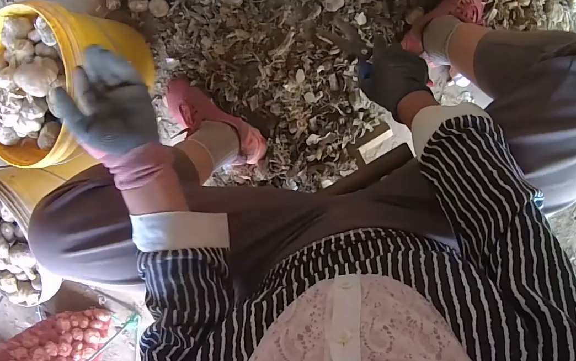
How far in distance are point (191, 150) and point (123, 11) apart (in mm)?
394

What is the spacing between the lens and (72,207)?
1.198 feet

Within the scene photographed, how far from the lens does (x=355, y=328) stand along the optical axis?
24.8 centimetres

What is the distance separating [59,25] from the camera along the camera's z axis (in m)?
0.381

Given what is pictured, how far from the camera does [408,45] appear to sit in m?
0.591

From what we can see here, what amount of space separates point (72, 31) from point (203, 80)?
1.003 feet

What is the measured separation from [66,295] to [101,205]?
936 mm

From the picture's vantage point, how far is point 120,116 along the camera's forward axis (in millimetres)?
336

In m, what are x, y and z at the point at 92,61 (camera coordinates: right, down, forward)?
(-0.225, -0.139, 0.329)

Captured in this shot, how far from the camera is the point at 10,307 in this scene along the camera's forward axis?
3.509 ft

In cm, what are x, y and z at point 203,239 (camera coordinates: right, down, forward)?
(-9.6, 6.8, 37.8)

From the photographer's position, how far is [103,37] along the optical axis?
0.484 m

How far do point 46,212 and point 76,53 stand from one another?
0.234 m

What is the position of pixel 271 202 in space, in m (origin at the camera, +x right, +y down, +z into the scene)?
(-0.024, 0.032, 0.498)

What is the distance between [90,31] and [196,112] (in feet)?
0.863

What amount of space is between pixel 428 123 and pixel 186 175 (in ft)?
1.286

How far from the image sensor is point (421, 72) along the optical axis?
46.5cm

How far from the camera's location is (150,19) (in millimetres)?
655
